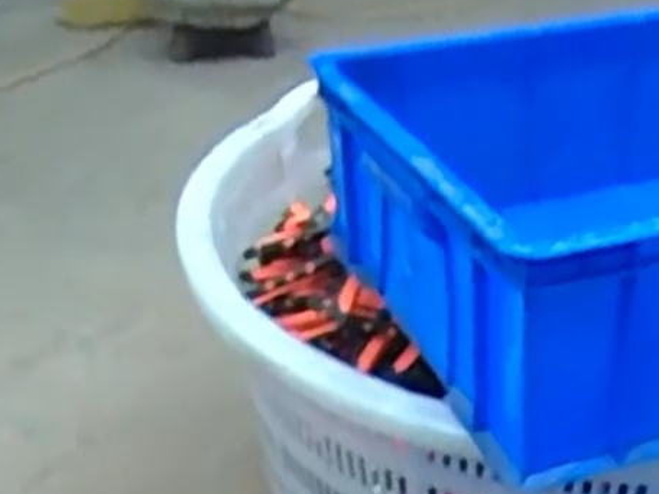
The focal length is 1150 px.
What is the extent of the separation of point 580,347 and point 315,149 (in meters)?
0.542

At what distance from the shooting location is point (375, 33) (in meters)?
2.214

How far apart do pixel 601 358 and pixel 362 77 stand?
26.3cm

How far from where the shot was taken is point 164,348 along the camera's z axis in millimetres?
1290

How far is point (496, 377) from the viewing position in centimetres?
60.1

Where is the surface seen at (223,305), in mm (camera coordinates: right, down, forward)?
(-69, 38, 769)

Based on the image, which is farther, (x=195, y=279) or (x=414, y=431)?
(x=195, y=279)

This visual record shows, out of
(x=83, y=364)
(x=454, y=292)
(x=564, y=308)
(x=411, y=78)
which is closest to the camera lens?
(x=564, y=308)

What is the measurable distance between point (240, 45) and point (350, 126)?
3.705ft

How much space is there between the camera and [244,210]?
0.970 metres

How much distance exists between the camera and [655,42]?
0.860 m

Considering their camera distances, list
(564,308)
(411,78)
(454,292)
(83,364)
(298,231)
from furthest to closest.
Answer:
(83,364)
(298,231)
(411,78)
(454,292)
(564,308)

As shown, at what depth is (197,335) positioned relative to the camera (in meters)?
1.278

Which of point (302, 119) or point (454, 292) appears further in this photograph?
point (302, 119)

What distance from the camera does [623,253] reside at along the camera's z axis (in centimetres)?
53.4

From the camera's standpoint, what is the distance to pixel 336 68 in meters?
0.759

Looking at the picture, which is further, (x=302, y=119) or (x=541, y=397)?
(x=302, y=119)

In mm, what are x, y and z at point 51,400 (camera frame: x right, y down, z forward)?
(-275, 153, 1184)

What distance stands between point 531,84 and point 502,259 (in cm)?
30.9

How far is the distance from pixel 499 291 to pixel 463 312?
0.180ft

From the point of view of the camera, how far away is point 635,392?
582 mm

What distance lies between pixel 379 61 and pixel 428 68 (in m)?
0.037

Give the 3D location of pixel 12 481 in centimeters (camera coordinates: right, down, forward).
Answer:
(-28.9, 21.5, 109.8)
